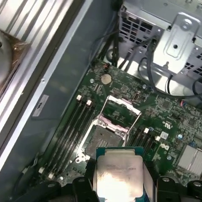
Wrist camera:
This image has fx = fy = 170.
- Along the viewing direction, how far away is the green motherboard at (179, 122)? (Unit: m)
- 0.30 m
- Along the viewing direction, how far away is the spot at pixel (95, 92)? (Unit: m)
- 0.32 m
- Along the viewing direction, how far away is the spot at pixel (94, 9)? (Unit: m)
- 0.22 m
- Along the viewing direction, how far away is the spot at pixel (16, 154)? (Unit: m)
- 0.22 m
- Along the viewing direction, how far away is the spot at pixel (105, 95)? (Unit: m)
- 0.32 m
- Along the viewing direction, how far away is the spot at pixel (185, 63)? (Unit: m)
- 0.23 m
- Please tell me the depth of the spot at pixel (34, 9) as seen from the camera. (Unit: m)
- 0.37 m
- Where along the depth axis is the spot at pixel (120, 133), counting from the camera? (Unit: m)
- 0.30 m
